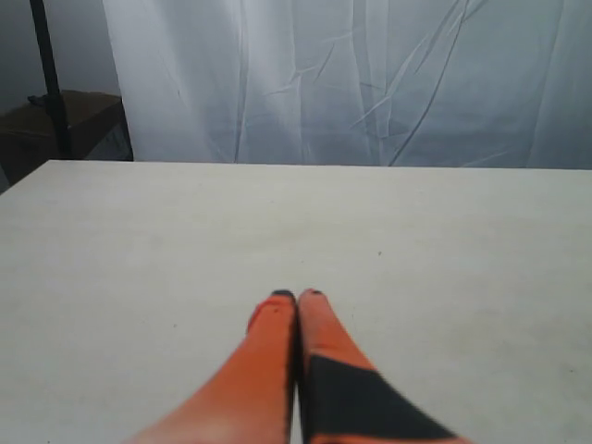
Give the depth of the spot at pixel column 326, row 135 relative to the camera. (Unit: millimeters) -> roughly 826 mm
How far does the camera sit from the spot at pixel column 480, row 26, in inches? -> roughly 28 in
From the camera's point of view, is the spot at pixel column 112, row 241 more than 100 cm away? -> no
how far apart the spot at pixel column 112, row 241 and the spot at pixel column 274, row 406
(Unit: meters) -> roughly 0.49 m
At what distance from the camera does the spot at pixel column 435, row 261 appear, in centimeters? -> roughly 48 cm
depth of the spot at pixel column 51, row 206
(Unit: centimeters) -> roughly 59 cm
